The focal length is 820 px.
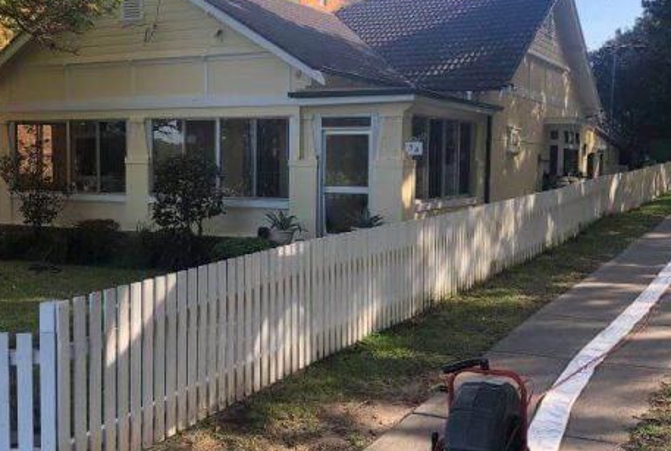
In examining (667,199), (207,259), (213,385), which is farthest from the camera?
(667,199)

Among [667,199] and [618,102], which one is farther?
[618,102]

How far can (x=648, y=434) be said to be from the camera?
5.55 m

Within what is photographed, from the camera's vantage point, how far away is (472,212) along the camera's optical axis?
1134cm

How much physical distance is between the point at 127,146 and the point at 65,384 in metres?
12.6

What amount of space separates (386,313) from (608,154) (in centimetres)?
3652

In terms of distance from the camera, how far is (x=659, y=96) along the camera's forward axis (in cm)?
4295

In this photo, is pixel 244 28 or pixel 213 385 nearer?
pixel 213 385

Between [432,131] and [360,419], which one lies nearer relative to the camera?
[360,419]

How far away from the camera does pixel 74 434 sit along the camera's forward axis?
15.0 feet

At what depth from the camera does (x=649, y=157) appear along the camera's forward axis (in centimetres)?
4684

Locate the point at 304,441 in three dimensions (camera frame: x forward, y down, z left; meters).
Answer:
(5.52, 1.45, 0.21)

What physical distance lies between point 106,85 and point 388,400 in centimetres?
1217

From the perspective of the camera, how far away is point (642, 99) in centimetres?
4440

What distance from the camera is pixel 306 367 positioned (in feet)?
23.7

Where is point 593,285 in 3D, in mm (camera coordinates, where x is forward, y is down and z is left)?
(11722, 844, -3623)

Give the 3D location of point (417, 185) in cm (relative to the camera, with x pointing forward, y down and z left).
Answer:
(1576, -76, -156)

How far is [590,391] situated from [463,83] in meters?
12.2

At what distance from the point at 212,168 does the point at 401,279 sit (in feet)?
20.8

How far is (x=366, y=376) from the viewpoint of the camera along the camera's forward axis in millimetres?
7043

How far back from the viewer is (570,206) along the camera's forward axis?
17.4m

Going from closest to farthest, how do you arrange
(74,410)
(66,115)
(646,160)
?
(74,410), (66,115), (646,160)

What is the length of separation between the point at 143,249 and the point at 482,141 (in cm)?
804
